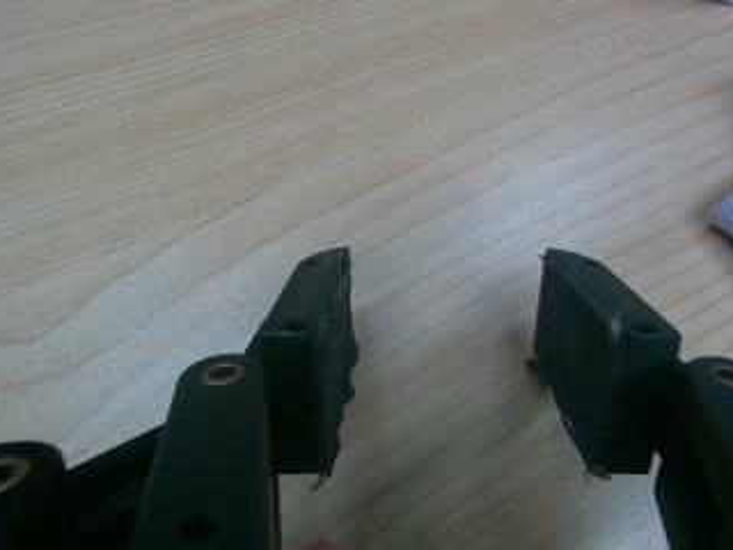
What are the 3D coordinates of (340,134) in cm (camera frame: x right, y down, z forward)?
(-0.7, -3.8, 13.6)

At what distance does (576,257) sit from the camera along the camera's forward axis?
0.088 metres

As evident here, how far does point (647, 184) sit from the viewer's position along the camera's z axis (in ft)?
0.404

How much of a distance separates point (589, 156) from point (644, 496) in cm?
8.3

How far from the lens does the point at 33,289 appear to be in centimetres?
12.2

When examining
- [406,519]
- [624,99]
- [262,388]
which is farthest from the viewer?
[624,99]

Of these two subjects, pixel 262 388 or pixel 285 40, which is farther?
pixel 285 40

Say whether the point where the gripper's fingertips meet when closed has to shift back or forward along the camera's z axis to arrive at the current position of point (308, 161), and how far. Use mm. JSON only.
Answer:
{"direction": "forward", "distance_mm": 20}

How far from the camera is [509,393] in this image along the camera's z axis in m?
0.104

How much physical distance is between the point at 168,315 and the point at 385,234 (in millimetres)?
54

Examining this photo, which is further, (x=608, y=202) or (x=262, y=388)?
(x=608, y=202)

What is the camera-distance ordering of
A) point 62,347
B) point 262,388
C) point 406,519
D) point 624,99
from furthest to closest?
point 624,99, point 62,347, point 406,519, point 262,388

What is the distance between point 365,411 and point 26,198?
103 mm

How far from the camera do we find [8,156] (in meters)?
0.139

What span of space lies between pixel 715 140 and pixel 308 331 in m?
0.125

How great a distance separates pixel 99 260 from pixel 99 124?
0.142 ft

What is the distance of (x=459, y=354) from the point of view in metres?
0.108

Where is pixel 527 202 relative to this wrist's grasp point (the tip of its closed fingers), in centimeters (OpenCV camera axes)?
(2.3, -2.6, 1.0)

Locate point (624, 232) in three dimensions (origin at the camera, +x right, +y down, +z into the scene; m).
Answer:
(0.063, -0.010, 0.118)

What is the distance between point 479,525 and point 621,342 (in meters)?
0.049

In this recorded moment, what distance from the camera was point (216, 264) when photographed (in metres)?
0.121

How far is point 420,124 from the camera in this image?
13.6cm

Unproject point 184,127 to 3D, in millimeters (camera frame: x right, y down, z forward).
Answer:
(-50, -41, 140)

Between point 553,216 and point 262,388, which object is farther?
point 553,216

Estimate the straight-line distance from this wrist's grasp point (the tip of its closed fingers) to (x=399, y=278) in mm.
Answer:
12

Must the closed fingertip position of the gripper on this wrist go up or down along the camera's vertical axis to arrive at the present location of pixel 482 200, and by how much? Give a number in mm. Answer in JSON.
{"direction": "up", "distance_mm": 26}

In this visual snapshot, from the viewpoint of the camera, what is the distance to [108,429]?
0.107 meters
